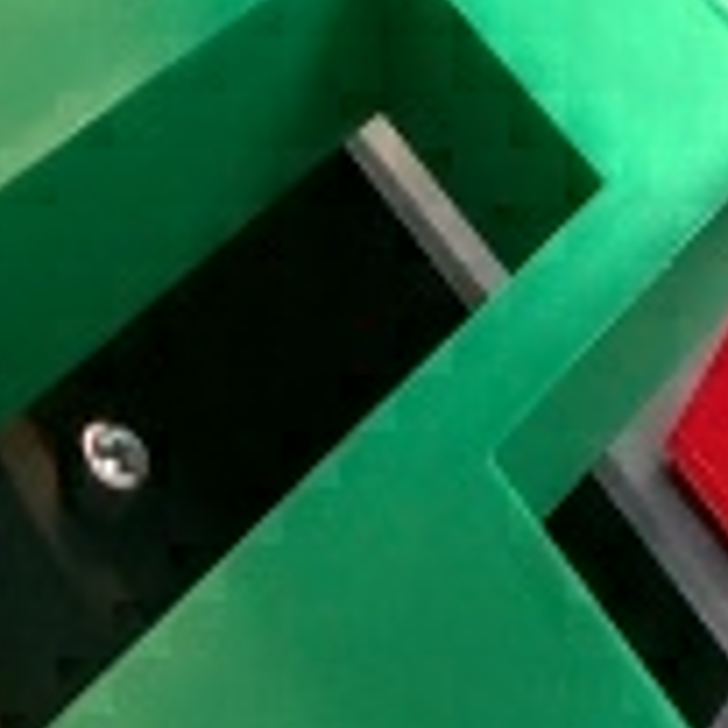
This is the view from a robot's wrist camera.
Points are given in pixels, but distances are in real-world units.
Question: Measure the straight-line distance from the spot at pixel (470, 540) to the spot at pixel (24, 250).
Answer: 5.8cm

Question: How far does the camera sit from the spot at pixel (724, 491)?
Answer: 25.7cm

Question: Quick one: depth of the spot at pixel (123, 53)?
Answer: 13.0cm

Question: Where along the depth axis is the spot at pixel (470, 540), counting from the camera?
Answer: 10.4cm

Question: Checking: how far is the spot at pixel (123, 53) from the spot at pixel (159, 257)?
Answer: 2.3cm

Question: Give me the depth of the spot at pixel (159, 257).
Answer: 14.6cm

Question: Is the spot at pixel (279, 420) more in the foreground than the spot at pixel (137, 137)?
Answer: no

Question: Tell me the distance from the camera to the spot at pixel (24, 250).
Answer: 13.0cm

